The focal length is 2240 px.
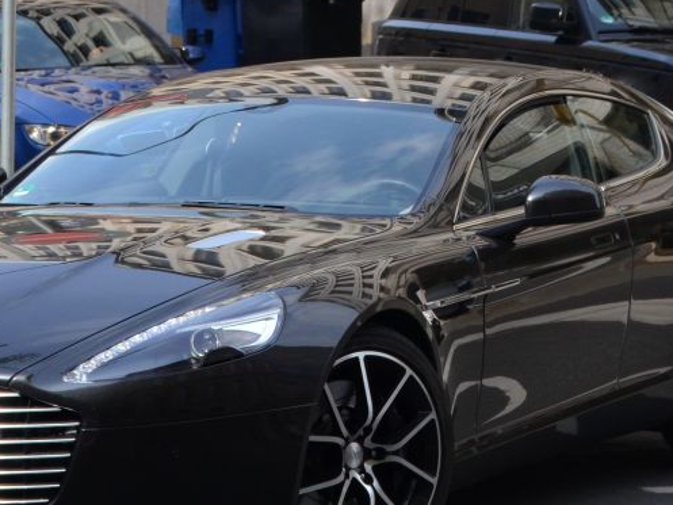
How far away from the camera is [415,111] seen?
686 centimetres

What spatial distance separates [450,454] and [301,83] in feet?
5.28

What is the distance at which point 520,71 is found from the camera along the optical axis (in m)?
7.41

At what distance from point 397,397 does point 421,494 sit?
0.29m

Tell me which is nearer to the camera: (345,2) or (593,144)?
(593,144)

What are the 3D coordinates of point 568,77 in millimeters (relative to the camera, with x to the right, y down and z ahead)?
(767, -581, 7512)

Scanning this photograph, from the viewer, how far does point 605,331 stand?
275 inches

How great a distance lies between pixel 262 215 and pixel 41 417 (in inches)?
49.5

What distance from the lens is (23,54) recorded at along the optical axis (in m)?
15.3

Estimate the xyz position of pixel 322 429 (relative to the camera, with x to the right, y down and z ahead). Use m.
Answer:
(-0.04, 0.45, 5.74)

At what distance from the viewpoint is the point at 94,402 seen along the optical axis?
5.37 m

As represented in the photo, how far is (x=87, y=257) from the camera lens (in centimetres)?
598

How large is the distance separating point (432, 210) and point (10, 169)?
221 centimetres

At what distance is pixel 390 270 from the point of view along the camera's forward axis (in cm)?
602

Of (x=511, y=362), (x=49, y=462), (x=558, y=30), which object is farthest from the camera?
(x=558, y=30)

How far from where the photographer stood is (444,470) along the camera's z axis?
6087 millimetres

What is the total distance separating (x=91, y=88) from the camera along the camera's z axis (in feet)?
47.8

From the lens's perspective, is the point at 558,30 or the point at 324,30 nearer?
the point at 558,30

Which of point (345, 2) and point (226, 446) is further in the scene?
point (345, 2)

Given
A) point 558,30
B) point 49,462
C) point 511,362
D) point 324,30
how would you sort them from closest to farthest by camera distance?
point 49,462, point 511,362, point 558,30, point 324,30

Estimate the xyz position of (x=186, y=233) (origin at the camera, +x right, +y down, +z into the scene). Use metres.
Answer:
(-0.42, -0.05, 6.21)

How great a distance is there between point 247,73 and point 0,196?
3.19 ft

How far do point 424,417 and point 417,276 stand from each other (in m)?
0.38
